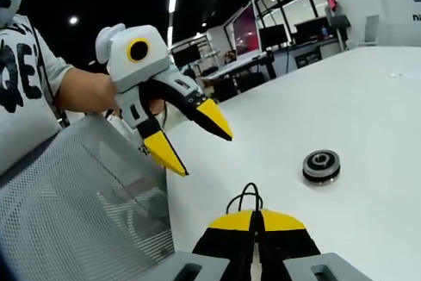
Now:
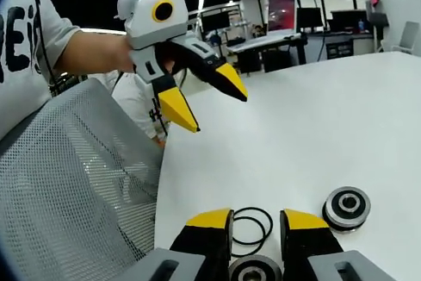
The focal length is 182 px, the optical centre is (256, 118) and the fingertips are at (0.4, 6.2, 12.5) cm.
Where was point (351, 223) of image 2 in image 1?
[325, 172]
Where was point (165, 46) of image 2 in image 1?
[149, 84]
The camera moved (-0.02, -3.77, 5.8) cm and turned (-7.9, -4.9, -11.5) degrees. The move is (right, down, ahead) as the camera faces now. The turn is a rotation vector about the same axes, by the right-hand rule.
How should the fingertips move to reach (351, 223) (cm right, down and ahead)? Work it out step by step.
In image 1: (325, 172)
Lens distortion: too large to triangulate
Estimated depth ≈ 11.3 cm
Right of the camera ≈ 7.6 cm
Down from the camera ≈ 8.3 cm
Offset = (right, down, depth) − fingertips = (7.6, 8.3, 11.3) − (0.4, 6.2, 12.5) = (7.2, 2.1, -1.2) cm
Between the fingers? no
